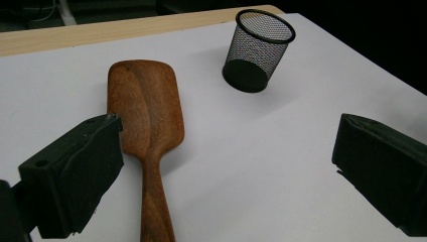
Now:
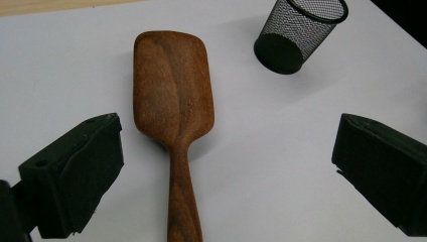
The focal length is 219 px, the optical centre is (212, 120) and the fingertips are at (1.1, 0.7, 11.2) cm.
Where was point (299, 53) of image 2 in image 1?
[263, 74]
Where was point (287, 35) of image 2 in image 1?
[248, 59]
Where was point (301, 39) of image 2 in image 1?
[262, 62]
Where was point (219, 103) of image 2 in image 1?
[189, 120]
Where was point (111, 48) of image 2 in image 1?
[87, 80]
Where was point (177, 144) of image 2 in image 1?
[149, 156]
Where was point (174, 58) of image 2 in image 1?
[145, 82]
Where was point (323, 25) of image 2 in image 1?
[278, 46]
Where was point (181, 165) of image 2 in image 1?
[152, 175]
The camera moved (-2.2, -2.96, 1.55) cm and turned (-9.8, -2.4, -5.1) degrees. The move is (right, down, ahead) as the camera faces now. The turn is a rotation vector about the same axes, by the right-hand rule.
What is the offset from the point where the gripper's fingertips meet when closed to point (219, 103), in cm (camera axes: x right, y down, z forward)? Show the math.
In image 1: (189, 120)
Lens distortion: small
Without the rotation = (189, 120) rotated by (9.8, 2.4, 5.1) degrees = (200, 81)
Parallax in y = 81 - 103 = -22 px
Pixels from centre = 81 - 120 = -39 px
Depth = (focal length × move down - pixels from centre × move ahead) / parallax = (219 × (-2.96) - (-39) × 1.55) / (-22) = (-648.24 - (-60.45)) / (-22) = -587.79 / (-22) = 26.7 cm
Right of the camera = (x - centre x) × depth / focal length = (219 - 212) × 26.7 / 219 = 0.9 cm
Down from the camera = (y - centre y) × depth / focal length = (103 - 120) × 26.7 / 219 = -2.1 cm
From the fingertips = (right, down, depth) - fingertips = (0.9, -2.1, 26.7) - (1.1, 0.7, 11.2) = (-0.2, -2.8, 15.5) cm
Between the fingers? no
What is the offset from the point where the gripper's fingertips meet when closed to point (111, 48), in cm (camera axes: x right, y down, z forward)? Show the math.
In image 1: (87, 80)
Lens distortion: small
Without the rotation = (87, 80) rotated by (9.8, 2.4, 5.1) degrees = (99, 30)
Parallax in y = 30 - 48 = -18 px
Pixels from centre = 30 - 120 = -90 px
Depth = (focal length × move down - pixels from centre × move ahead) / parallax = (219 × (-2.96) - (-90) × 1.55) / (-18) = (-648.24 - (-139.5)) / (-18) = -508.74 / (-18) = 28.3 cm
Right of the camera = (x - centre x) × depth / focal length = (111 - 212) × 28.3 / 219 = -13.1 cm
Down from the camera = (y - centre y) × depth / focal length = (48 - 120) × 28.3 / 219 = -9.3 cm
From the fingertips = (right, down, depth) - fingertips = (-13.1, -9.3, 28.3) - (1.1, 0.7, 11.2) = (-14.2, -10.0, 17.1) cm
Between the fingers? no
